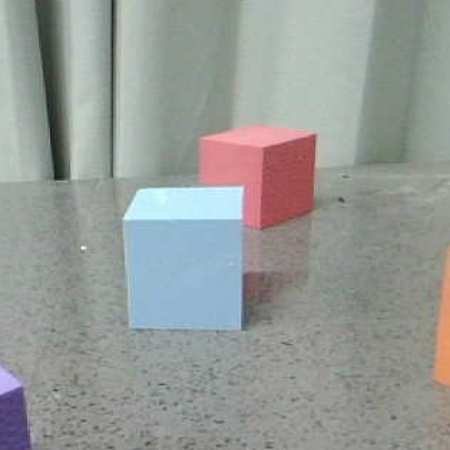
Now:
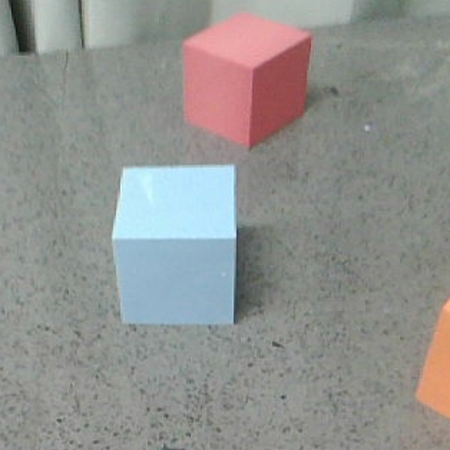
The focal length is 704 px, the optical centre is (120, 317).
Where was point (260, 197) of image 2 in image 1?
[270, 255]
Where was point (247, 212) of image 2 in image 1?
[258, 264]
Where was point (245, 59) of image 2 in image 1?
[257, 143]
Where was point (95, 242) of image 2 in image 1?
[108, 280]
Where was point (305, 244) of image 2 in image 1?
[315, 283]
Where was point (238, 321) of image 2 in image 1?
[247, 329]
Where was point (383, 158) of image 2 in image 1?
[389, 235]
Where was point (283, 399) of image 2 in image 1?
[292, 378]
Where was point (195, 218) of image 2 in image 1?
[204, 212]
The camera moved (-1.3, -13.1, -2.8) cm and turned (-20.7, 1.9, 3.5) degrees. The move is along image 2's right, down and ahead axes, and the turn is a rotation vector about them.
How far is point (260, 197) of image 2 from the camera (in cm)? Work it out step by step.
Match in image 1: (270, 255)
Lens distortion: small
Without the rotation = (270, 255) rotated by (20.7, -1.9, -3.5) degrees = (247, -31)
Shift in y = -31 - 197 = -228 px
Pixels from centre = -31 - 317 = -348 px
Depth = (focal length × move down - pixels from centre × move ahead) / shift = (704 × (-13.1) - (-348) × (-2.8)) / (-228) = (-9222.4 - 974.4) / (-228) = -10196.8 / (-228) = 44.7 cm
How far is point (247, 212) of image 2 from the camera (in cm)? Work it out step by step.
Match in image 1: (258, 264)
Lens distortion: small
Without the rotation = (258, 264) rotated by (20.7, -1.9, -3.5) degrees = (234, -19)
Shift in y = -19 - 212 = -231 px
Pixels from centre = -19 - 317 = -336 px
Depth = (focal length × move down - pixels from centre × move ahead) / shift = (704 × (-13.1) - (-336) × (-2.8)) / (-231) = (-9222.4 - 940.8) / (-231) = -10163.2 / (-231) = 44.0 cm
